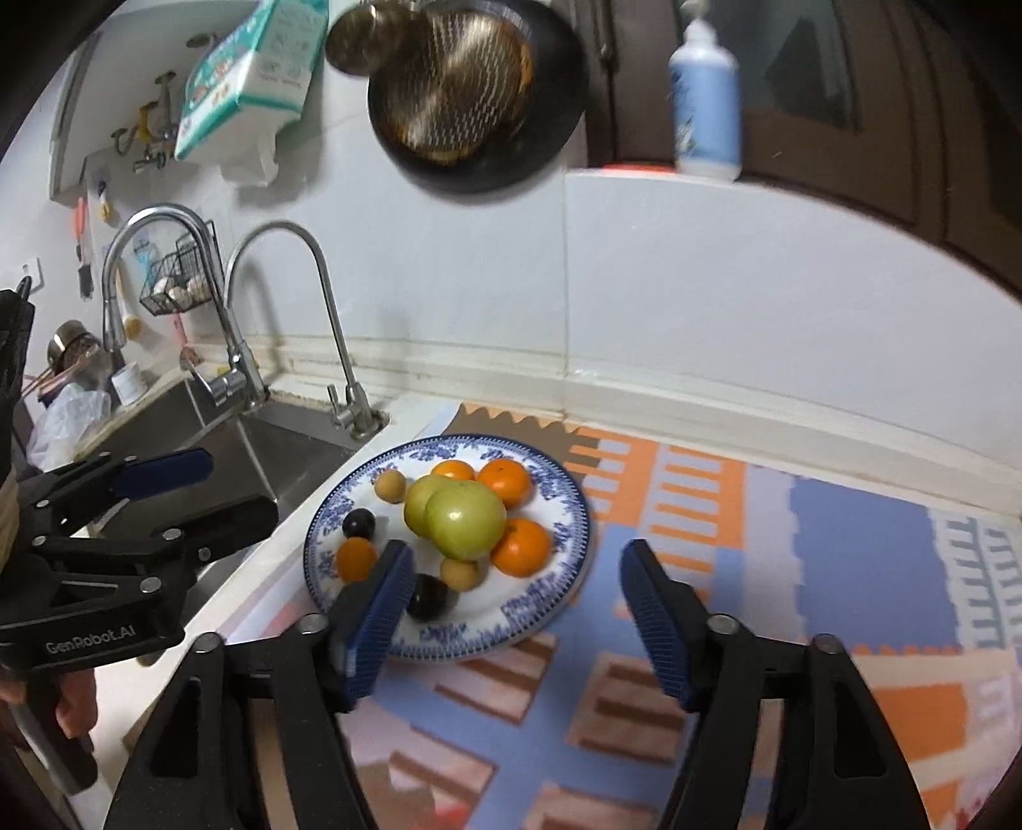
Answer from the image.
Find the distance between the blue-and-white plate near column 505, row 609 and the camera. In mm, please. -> 224 mm
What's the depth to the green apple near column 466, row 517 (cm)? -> 21.8 cm
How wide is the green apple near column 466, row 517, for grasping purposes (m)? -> 0.047 m
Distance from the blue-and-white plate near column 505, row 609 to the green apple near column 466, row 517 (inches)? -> 2.5 in
